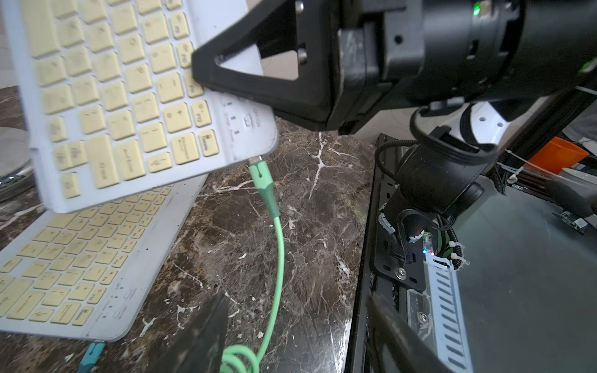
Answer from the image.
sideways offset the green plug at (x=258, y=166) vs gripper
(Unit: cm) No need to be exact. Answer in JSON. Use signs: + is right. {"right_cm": -2}
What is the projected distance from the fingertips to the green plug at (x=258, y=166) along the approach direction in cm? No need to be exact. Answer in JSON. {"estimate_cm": 5}
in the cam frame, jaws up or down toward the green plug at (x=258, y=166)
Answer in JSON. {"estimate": "up"}
